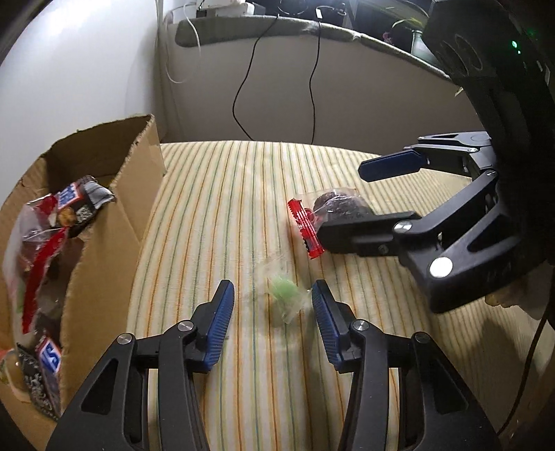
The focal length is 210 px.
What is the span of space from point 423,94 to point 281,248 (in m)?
0.635

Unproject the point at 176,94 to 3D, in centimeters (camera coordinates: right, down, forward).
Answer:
(-24.1, -33.8, 41.2)

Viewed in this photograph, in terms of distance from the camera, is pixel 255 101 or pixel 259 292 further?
pixel 255 101

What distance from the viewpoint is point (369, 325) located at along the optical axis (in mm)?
72

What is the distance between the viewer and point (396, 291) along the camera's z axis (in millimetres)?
135

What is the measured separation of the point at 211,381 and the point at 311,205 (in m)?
0.142

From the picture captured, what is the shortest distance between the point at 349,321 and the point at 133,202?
142 mm

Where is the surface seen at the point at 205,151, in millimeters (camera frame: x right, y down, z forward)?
(-74, -87, 215)

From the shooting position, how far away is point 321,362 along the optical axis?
4.08 inches

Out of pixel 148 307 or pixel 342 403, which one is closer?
pixel 342 403

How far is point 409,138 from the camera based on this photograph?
52.0cm

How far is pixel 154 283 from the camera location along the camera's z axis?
121mm

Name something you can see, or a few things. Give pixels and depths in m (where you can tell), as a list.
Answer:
- cardboard box [104, 250]: 0.082 m
- clear wrapper [285, 298]

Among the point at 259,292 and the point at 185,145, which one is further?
the point at 185,145

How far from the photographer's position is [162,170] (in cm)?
18.3

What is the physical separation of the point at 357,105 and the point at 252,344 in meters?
0.574

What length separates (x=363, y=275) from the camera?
141mm

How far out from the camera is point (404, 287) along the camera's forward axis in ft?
0.450
